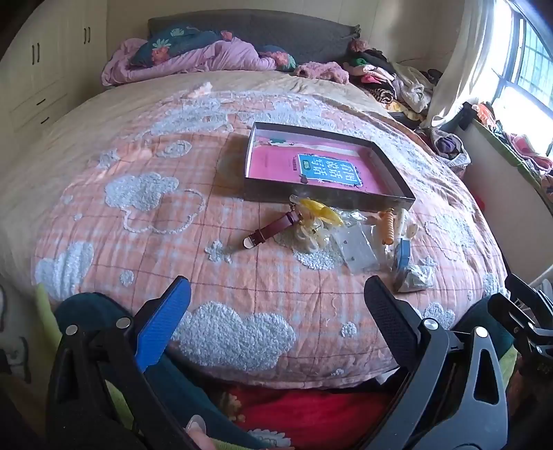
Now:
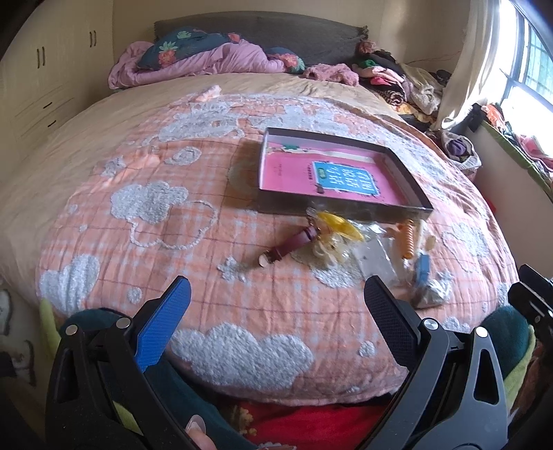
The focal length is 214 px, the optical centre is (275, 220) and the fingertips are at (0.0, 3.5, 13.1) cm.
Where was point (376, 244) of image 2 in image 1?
[356, 230]
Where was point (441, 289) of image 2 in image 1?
[423, 273]
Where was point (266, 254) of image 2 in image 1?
[251, 237]
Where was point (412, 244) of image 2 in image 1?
[392, 230]
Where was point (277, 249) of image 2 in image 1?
[261, 232]
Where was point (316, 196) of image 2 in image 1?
[299, 184]
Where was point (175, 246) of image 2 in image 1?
[165, 231]
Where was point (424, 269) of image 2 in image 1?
[405, 254]
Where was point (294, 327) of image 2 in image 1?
[277, 306]
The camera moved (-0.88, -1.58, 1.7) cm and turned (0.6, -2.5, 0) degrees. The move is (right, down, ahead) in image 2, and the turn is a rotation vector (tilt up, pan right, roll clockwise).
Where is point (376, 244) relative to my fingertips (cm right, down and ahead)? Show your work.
In image 1: (356, 230)
Lens distortion: too large to triangulate
Depth by eye ≈ 26.6 cm
Right of the camera ≈ 13.6 cm
Down from the camera ≈ 3.3 cm
Offset = (right, down, depth) − fingertips = (13.6, 3.3, 26.6) − (0.0, 3.5, 13.1) = (13.6, -0.2, 13.5) cm
Between the fingers? no
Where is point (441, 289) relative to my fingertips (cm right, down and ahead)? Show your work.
In image 1: (423, 273)
Lens distortion: too large to triangulate
Depth by eye ≈ 21.3 cm
Right of the camera ≈ 22.5 cm
Down from the camera ≈ 9.3 cm
Offset = (right, down, depth) − fingertips = (22.5, 9.3, 21.3) − (0.0, 3.5, 13.1) = (22.5, 5.8, 8.2) cm
Between the fingers? no
